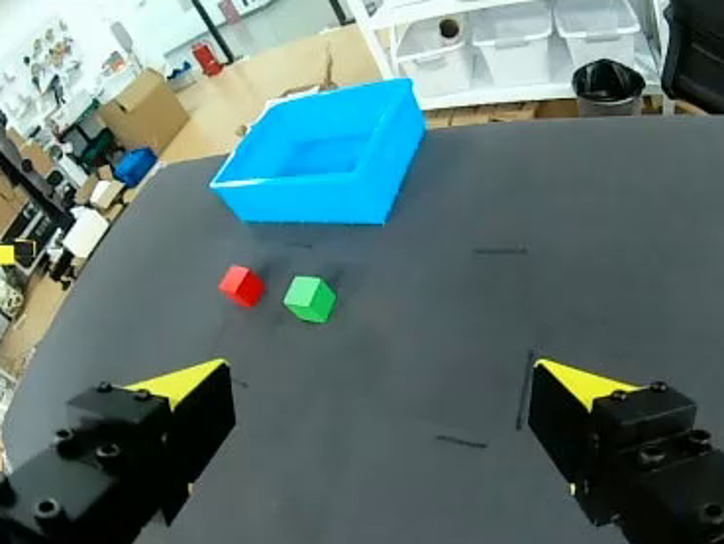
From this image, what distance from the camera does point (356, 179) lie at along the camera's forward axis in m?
0.366

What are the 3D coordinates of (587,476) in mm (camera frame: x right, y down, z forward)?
(47, 46, 72)

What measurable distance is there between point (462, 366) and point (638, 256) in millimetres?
161

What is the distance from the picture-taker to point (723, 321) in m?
0.207

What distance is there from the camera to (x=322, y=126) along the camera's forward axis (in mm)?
543

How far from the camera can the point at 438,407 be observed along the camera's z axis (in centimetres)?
28.2

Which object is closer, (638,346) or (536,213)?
(638,346)

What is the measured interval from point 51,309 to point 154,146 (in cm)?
154.0

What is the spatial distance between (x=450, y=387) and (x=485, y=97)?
1.461 m

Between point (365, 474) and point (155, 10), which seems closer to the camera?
point (365, 474)

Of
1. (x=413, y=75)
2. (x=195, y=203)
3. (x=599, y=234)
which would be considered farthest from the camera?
(x=413, y=75)

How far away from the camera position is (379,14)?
1.357 m

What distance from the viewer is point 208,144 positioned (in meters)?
2.660

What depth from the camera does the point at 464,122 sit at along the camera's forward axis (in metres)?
1.577

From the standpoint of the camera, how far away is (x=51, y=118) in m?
3.102

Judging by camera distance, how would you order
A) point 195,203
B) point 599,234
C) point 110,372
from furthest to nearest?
point 195,203 > point 110,372 > point 599,234

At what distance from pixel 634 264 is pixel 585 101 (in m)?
1.081

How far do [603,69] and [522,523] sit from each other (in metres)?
1.420

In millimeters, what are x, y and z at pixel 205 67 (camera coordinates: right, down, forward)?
(-1719, -2102, 3804)

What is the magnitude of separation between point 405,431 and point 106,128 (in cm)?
422.9

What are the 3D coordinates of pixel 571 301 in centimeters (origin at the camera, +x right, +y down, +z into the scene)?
(15.4, 2.5, 27.9)

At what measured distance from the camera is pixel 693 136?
296 mm
